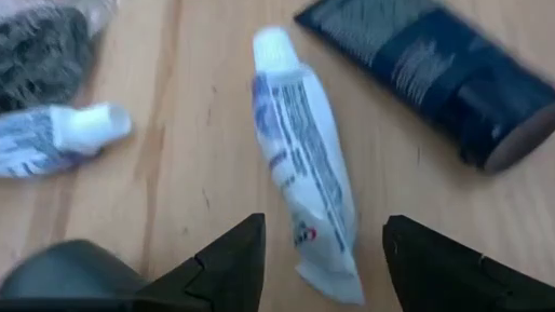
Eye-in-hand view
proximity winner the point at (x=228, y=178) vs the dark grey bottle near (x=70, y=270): dark grey bottle near (x=70, y=270)
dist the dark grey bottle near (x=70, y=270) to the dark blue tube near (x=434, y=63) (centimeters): 12
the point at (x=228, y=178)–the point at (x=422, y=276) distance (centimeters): 8
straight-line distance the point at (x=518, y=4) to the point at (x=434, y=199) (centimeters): 8
